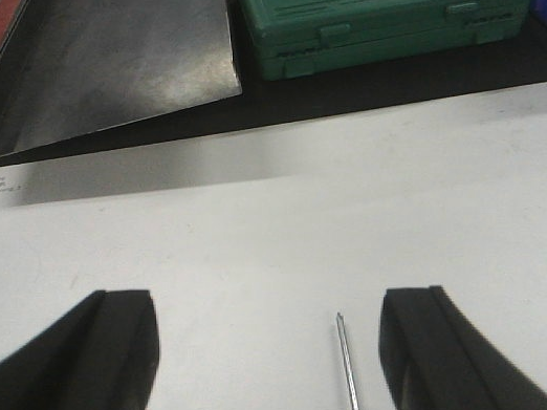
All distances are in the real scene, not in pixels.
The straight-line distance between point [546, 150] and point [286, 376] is 38.3 centimeters.
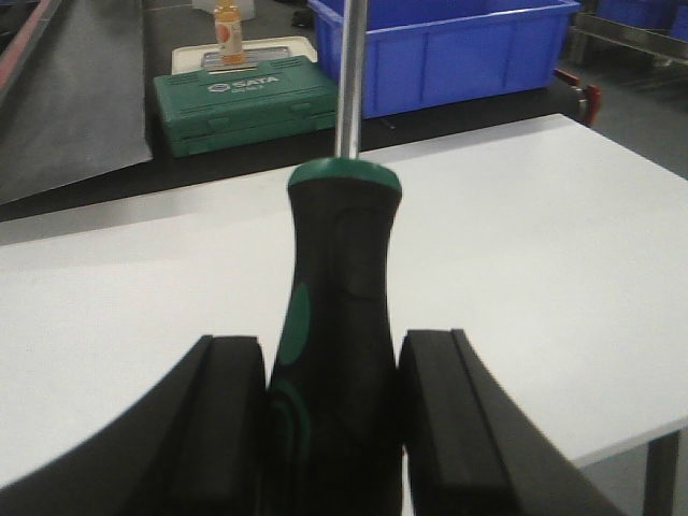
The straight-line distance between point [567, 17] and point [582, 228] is 50.3 centimeters.
